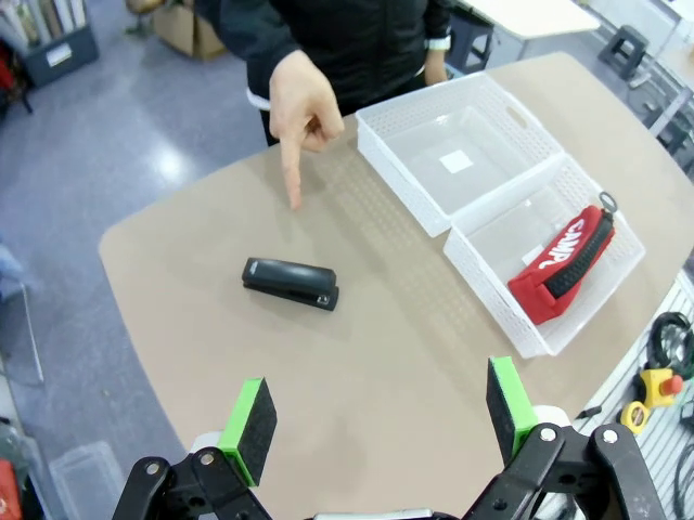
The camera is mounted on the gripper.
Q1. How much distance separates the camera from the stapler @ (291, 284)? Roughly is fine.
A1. 45cm.

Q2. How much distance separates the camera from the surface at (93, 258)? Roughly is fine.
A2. 144cm.

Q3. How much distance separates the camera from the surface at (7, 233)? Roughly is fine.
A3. 143cm.

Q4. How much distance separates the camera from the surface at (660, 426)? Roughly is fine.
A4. 60cm.

